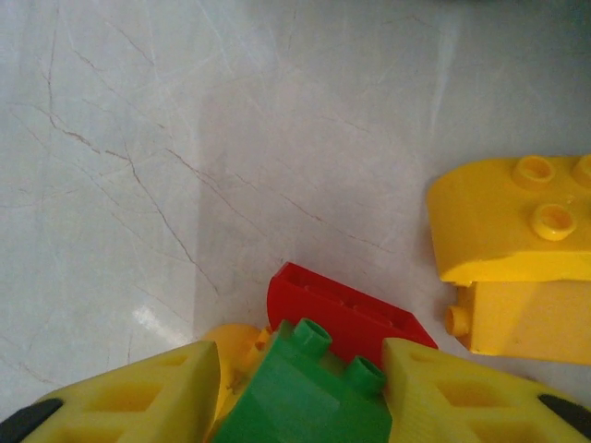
> Which is closest to the camera between the point at (119, 19) and the point at (119, 382)?
The point at (119, 382)
> Please verify whether the lens is less than 4 in from the point at (394, 174).
No
> Looking at this photo, what's the depth of the point at (19, 293), in inches? Roughly is fine.
6 in
> How far away from the viewer does the point at (440, 243) sit, in inches? Roughly is fine.
4 in
> Give me the direct distance from the point at (440, 243) to the point at (119, 382). (Unit: inches) Roughly is fine.
4 in
> What's the range from the camera to the point at (362, 250), in inches? Roughly is fine.
5 in
> what's the real distance the point at (19, 293) to the point at (425, 72)
(Unit: inches) Roughly is fine.
7 in
> I want to know how far the point at (425, 72) is from the camera. (Unit: inches) Roughly is fine.
5 in
